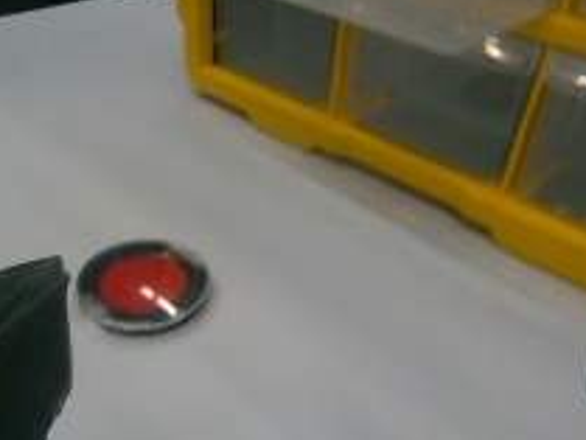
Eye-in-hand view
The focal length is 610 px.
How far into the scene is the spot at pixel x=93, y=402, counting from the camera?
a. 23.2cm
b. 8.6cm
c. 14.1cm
a.
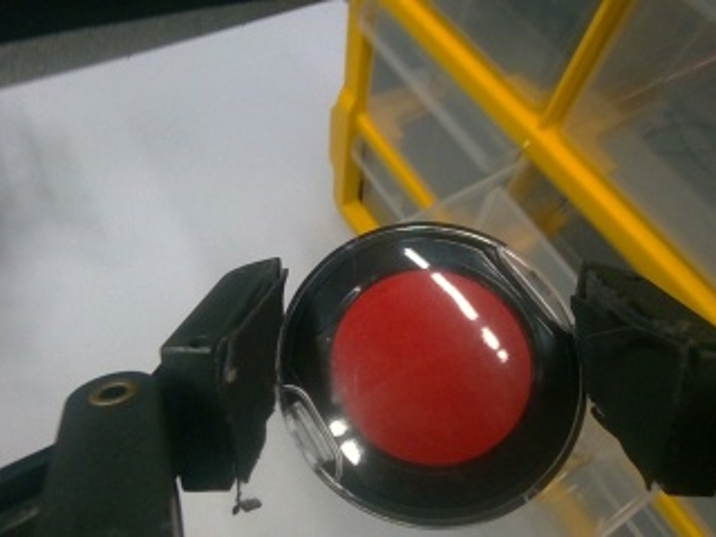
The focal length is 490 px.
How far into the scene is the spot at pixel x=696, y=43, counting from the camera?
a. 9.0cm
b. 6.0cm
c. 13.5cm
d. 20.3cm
c.
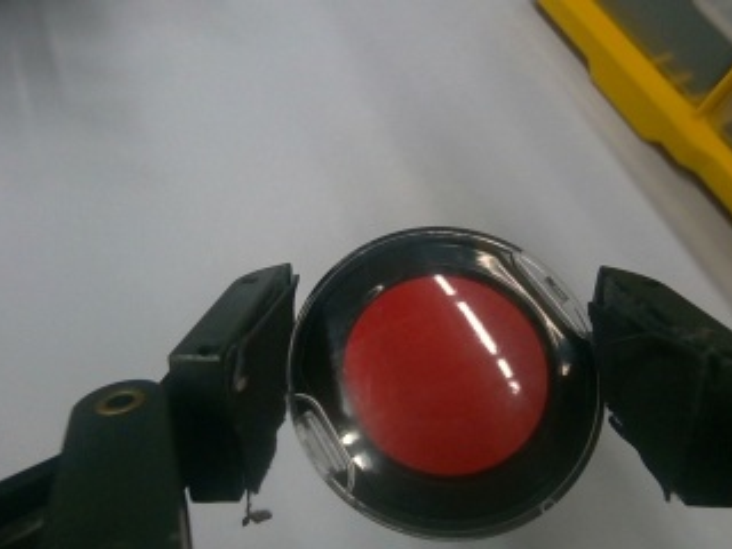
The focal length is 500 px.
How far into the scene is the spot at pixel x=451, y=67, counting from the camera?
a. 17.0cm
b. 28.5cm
b.
